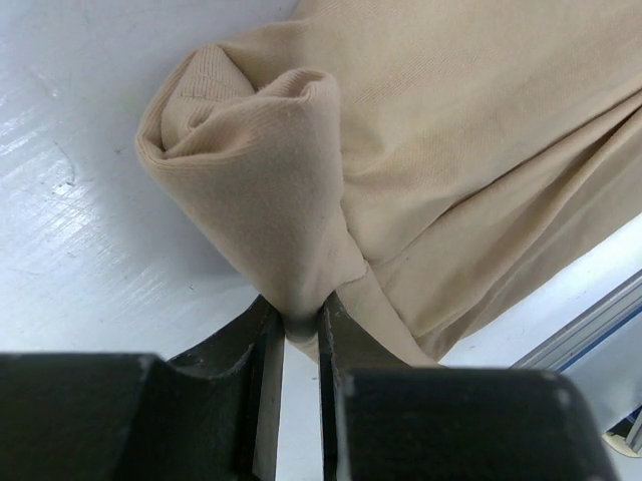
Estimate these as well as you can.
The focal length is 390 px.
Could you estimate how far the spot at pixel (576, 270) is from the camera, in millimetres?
~279 millimetres.

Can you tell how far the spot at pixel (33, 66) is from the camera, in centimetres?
~9.1 centimetres.

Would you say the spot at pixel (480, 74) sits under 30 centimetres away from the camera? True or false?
True.

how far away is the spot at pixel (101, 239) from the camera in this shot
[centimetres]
~12.2 centimetres.

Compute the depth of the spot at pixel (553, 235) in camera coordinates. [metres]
~0.217 metres.

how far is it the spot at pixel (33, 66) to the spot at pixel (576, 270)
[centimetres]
~31.9 centimetres.

